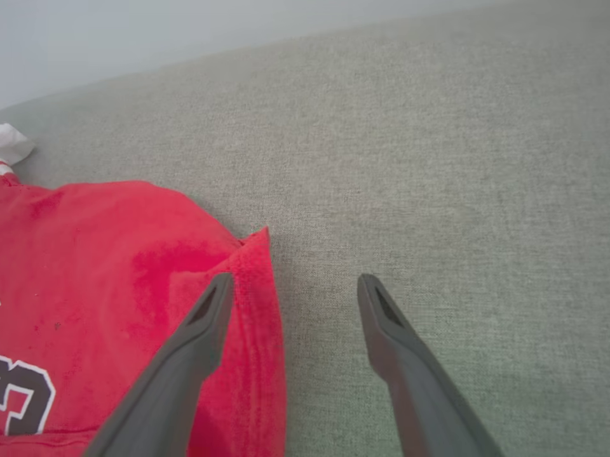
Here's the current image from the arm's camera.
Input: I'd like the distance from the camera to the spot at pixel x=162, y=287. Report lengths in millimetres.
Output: ~162 mm.
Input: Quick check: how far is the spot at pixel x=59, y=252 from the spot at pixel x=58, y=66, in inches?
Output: ~19.3 in.
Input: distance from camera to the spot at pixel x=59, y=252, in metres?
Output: ~0.204 m.
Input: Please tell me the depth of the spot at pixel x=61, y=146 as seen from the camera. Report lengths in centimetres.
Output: ~28.5 cm.
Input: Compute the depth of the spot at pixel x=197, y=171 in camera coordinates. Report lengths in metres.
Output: ~0.220 m.
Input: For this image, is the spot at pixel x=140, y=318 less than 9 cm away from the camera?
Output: No.
